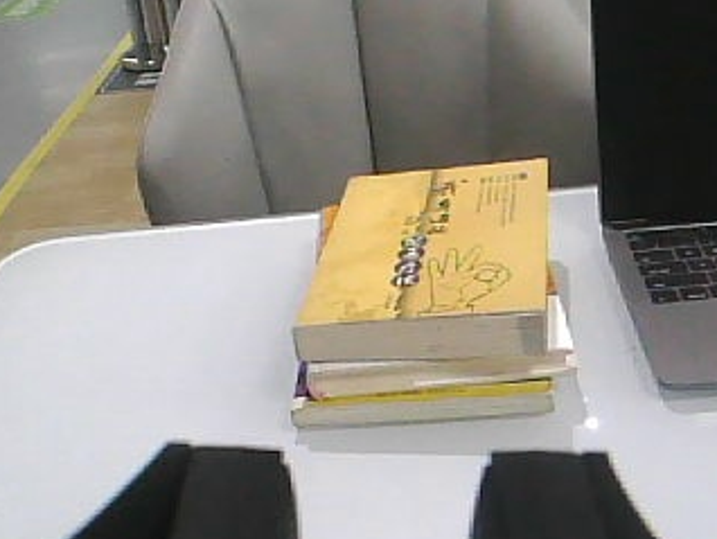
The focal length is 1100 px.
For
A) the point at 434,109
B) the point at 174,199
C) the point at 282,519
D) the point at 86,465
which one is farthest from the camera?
the point at 434,109

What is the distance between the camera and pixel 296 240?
0.87m

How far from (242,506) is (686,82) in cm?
73.4

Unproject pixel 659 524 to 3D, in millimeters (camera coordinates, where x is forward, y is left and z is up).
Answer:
(548, -150, -126)

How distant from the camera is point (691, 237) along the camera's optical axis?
782 mm

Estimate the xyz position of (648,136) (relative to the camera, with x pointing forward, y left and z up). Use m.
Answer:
(0.791, -0.208, 0.096)

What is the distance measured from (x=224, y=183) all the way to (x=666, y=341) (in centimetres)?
55.8

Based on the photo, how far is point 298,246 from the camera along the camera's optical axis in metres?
0.86

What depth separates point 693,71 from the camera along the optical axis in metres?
0.78

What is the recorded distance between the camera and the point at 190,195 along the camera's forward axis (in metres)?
1.07

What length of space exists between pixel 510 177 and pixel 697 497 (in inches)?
11.15

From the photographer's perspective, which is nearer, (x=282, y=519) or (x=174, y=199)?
(x=282, y=519)

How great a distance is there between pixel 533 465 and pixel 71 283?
0.78m

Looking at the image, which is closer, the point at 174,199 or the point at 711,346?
the point at 711,346

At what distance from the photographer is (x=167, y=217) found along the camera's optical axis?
107.2 centimetres

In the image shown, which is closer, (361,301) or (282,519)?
(282,519)

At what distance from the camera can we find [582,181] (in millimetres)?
1093

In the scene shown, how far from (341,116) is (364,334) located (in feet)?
1.86

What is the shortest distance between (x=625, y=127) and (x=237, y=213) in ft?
1.51

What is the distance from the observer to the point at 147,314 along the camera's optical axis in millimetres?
796

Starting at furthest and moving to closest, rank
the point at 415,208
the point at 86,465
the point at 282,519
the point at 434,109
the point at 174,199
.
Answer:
the point at 434,109, the point at 174,199, the point at 415,208, the point at 86,465, the point at 282,519

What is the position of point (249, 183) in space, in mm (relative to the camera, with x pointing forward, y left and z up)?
(1134, 112, 88)

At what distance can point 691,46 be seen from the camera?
2.524 feet
